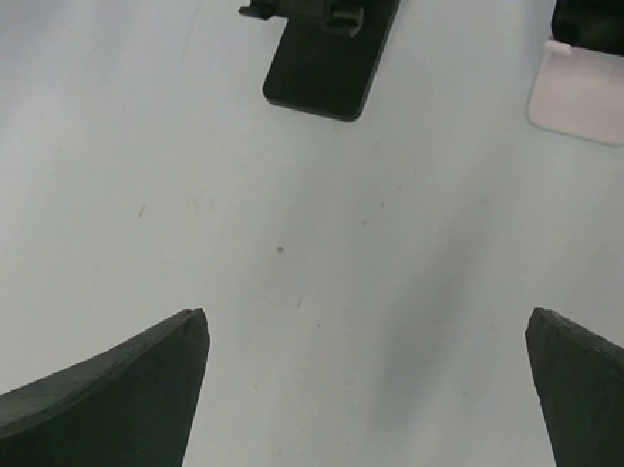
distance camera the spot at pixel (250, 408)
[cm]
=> Around 34.1 centimetres.
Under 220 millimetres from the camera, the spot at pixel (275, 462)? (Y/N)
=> N.
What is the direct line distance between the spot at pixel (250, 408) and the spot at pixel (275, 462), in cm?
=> Around 3.5 centimetres.
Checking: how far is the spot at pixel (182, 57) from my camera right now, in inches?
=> Around 16.4 inches.
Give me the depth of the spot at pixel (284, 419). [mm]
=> Around 334 millimetres.
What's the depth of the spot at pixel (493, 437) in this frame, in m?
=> Around 0.300 metres.
